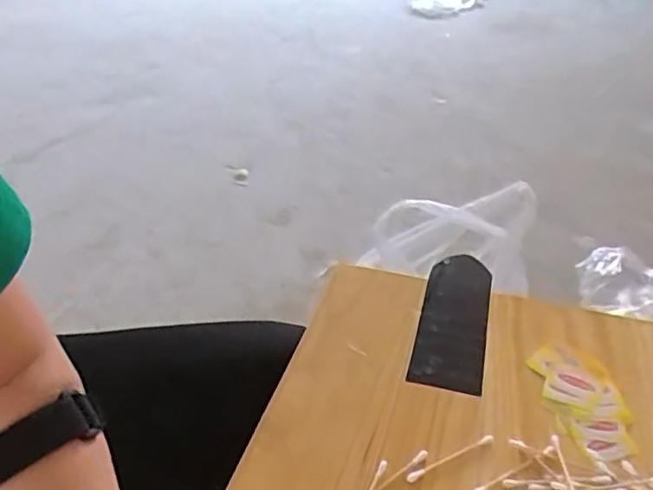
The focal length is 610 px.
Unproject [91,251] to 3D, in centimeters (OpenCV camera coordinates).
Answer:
(-54.7, 1.5, 141.6)

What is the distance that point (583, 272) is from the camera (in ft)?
3.81

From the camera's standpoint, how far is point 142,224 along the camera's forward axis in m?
1.51

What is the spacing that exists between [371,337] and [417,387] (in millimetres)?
63

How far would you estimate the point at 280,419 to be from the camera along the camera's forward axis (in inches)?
18.73

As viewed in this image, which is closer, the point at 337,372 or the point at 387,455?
the point at 387,455

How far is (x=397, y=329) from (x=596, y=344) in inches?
6.68

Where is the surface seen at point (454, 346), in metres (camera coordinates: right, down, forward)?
(0.111, 0.089, 0.530)

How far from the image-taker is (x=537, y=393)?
1.588 feet

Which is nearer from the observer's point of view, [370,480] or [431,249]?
[370,480]

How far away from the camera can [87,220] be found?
4.974 feet

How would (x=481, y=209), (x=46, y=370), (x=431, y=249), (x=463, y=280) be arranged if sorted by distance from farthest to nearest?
(x=431, y=249) → (x=481, y=209) → (x=463, y=280) → (x=46, y=370)

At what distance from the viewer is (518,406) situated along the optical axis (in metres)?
0.47

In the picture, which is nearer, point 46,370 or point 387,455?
point 46,370

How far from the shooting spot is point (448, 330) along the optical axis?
21.49 inches

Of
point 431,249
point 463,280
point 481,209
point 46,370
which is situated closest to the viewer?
point 46,370

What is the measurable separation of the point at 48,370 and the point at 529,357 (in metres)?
0.38

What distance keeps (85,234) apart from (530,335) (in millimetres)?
1199

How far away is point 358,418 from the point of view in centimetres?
47.5

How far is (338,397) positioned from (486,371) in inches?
4.94

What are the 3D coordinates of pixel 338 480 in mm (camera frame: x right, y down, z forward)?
(8, 165, 427)

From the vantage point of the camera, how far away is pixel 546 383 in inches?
19.34

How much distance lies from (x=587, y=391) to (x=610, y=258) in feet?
2.42
